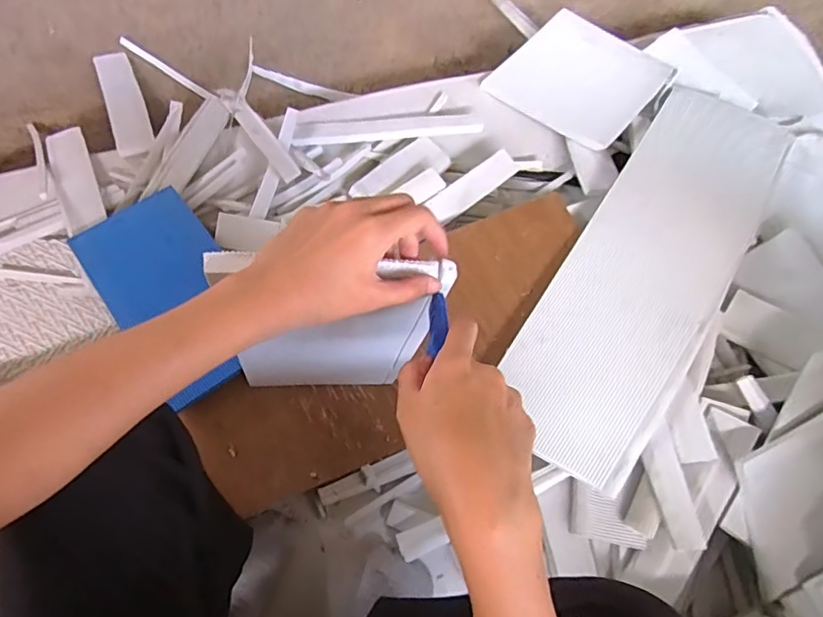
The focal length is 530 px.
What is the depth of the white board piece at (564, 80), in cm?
79.3
